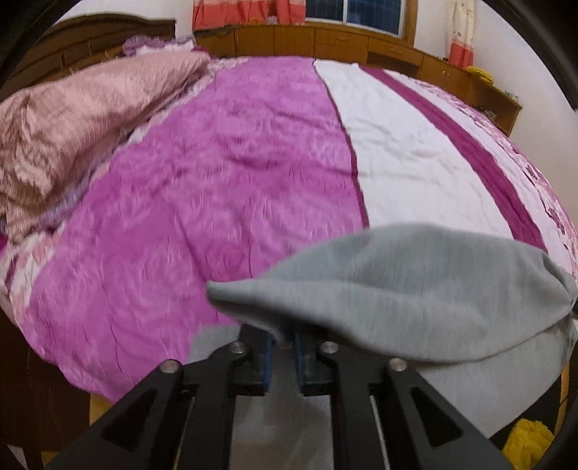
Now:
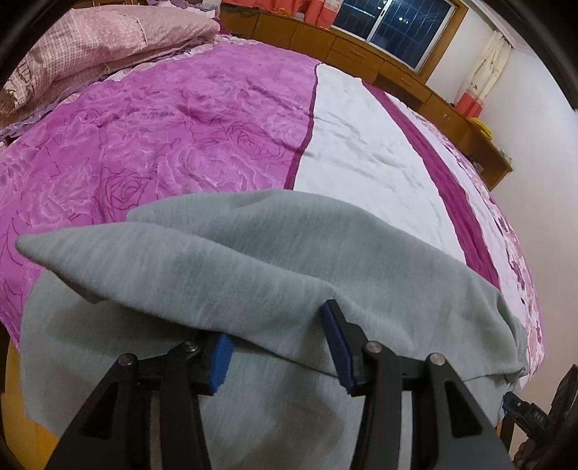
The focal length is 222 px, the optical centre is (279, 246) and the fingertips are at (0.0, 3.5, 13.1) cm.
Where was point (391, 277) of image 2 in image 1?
[462, 273]
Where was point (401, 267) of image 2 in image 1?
[467, 263]
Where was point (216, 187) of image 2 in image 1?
[312, 239]
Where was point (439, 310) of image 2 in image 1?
[499, 286]
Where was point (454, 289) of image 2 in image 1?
[508, 265]
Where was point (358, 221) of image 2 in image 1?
[431, 237]
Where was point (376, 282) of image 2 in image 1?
[452, 281]
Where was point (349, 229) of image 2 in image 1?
[427, 246]
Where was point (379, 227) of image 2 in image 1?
[446, 236]
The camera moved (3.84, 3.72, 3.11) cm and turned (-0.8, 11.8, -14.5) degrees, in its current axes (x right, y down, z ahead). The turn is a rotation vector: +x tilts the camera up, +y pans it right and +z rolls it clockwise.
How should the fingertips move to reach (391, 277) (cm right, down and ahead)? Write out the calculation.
In image 1: (462, 273)
Lens distortion: too large to triangulate
Estimated depth ≈ 15.0 cm
Right of the camera ≈ 8.4 cm
Down from the camera ≈ 2.3 cm
Offset = (right, down, depth) − fingertips = (8.4, 2.3, 15.0) − (0.0, 3.5, 13.1) = (8.4, -1.2, 1.9) cm
Would closing now pinch that exact spot? no
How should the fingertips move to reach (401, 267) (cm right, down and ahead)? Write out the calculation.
In image 1: (467, 263)
Lens distortion: too large to triangulate
Estimated depth ≈ 15.4 cm
Right of the camera ≈ 9.5 cm
Down from the camera ≈ 1.6 cm
Offset = (right, down, depth) − fingertips = (9.5, 1.6, 15.4) − (0.0, 3.5, 13.1) = (9.5, -1.9, 2.3) cm
Would closing now pinch that exact spot? no
